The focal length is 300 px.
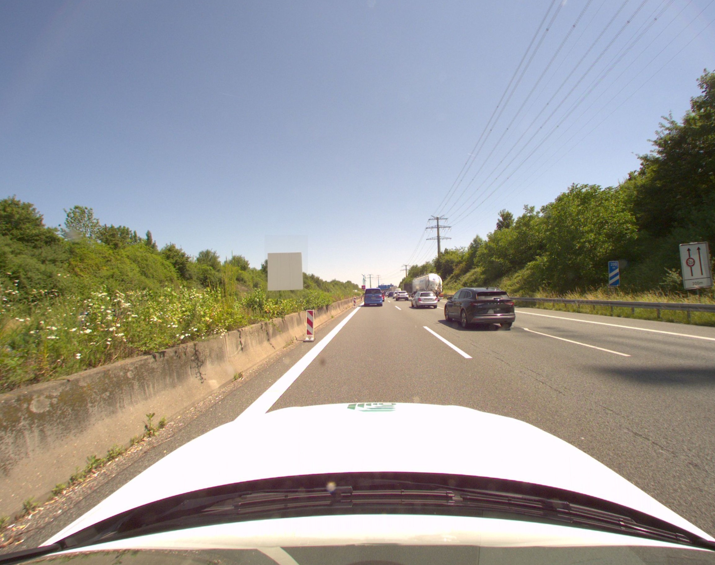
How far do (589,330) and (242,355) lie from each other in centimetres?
1130

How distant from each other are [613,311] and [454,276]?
5863cm

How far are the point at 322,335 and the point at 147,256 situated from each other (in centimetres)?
3569

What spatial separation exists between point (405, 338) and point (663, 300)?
15.5m

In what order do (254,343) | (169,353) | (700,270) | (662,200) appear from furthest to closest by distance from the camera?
(662,200) → (700,270) → (254,343) → (169,353)

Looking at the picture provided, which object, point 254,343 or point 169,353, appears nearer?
point 169,353

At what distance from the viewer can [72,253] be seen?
98.5 ft

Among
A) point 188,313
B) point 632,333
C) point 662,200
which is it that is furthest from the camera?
point 662,200

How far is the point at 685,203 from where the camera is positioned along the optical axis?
18859 millimetres

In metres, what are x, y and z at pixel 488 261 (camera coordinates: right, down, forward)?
(19.39, -3.07, 43.78)

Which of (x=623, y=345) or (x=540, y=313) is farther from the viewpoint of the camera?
(x=540, y=313)

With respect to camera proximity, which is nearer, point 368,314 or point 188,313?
point 188,313

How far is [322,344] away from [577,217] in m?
25.0

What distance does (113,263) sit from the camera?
32.1 metres

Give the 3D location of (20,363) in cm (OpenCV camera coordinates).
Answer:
(-302, 72, 280)

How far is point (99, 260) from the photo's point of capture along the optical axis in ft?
97.8

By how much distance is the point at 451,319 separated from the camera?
14106 mm

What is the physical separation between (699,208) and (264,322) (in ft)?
94.3

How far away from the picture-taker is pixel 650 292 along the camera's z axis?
1660 centimetres

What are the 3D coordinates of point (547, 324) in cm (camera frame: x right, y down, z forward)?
(798, 173, 1228)

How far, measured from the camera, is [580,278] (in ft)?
85.8

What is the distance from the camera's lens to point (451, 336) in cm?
963

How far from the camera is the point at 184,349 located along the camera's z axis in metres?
4.31
